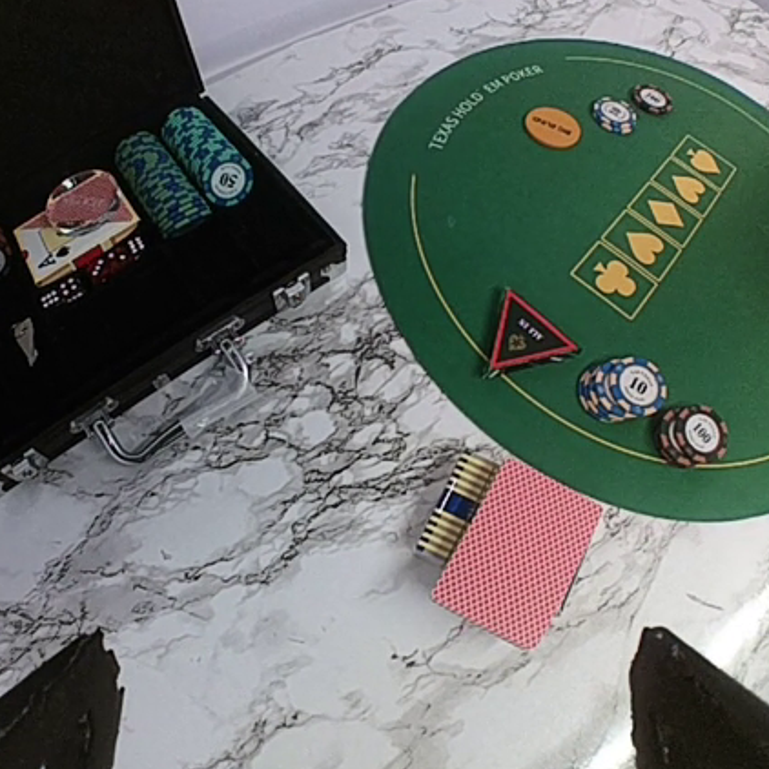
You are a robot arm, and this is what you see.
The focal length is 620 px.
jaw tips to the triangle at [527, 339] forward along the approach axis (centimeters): 30
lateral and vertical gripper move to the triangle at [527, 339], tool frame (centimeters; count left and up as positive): (-10, -7)
